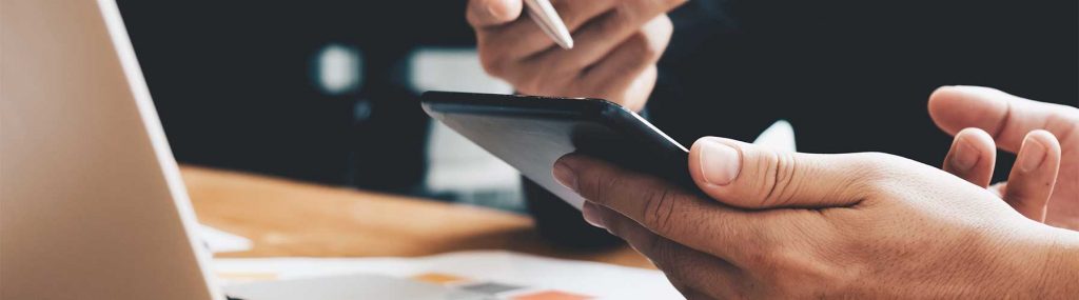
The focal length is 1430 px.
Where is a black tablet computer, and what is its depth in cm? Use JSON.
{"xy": [558, 135], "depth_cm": 69.0}
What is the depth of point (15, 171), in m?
0.637
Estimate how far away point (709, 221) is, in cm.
71.7
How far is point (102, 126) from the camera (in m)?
0.614
